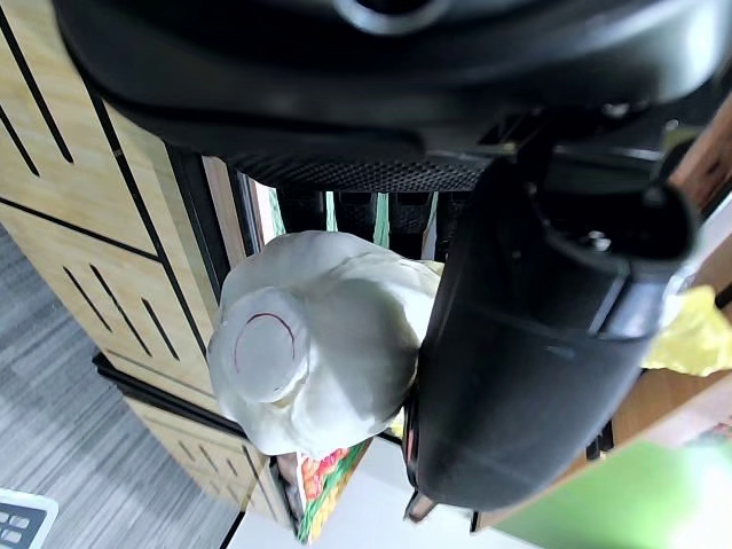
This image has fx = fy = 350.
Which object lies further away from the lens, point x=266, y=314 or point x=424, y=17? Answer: point x=266, y=314
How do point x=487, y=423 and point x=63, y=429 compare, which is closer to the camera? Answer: point x=487, y=423
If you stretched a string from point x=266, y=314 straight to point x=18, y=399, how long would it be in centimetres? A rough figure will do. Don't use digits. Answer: one hundred twenty centimetres
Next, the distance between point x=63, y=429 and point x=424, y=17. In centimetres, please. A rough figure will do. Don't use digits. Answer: one hundred thirty-seven centimetres
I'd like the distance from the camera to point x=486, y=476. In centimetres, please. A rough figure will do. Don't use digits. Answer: six centimetres
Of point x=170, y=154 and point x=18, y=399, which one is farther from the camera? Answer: point x=18, y=399
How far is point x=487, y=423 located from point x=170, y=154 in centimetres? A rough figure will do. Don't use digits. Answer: forty-one centimetres
